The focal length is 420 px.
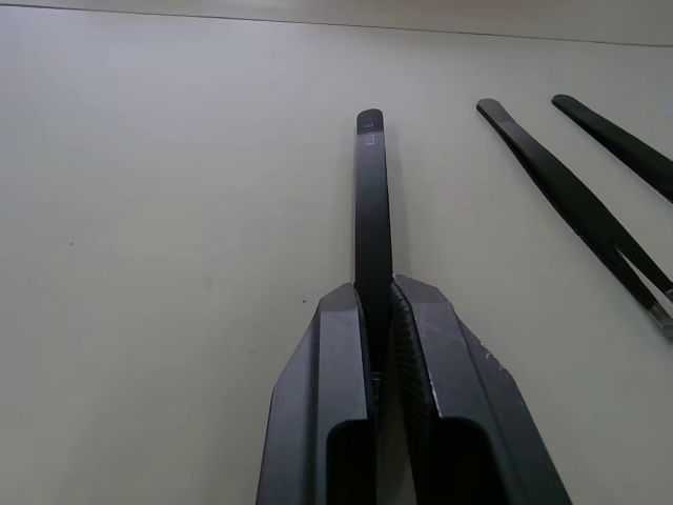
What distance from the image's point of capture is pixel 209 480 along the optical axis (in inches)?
3.01

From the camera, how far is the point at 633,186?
0.139 metres

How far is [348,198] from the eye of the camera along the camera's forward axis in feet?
0.430

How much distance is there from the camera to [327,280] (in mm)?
109

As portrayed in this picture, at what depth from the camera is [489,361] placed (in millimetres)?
68

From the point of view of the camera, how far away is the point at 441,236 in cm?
12.1

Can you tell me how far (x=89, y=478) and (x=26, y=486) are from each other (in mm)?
11

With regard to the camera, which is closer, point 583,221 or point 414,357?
point 414,357

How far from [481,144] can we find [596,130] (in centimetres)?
4.6

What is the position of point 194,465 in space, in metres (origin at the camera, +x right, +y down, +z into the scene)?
(-0.027, 0.041, 0.078)

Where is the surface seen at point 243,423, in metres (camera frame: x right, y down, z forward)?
(-0.019, 0.035, 0.084)

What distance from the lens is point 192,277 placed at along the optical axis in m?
0.109

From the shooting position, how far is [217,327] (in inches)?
3.91

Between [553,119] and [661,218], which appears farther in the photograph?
[553,119]

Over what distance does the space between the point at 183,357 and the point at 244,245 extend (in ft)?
0.116

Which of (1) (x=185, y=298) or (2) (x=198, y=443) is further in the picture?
(1) (x=185, y=298)

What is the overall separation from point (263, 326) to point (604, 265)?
9.6 cm

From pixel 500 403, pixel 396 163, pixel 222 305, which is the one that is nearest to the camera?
pixel 500 403

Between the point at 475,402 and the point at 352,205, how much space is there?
0.257 ft

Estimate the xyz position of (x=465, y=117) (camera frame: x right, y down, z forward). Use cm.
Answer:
(5.1, -5.3, 16.5)

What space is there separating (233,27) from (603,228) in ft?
0.641

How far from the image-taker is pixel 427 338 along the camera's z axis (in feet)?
0.233

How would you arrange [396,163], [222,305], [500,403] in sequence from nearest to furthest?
1. [500,403]
2. [222,305]
3. [396,163]
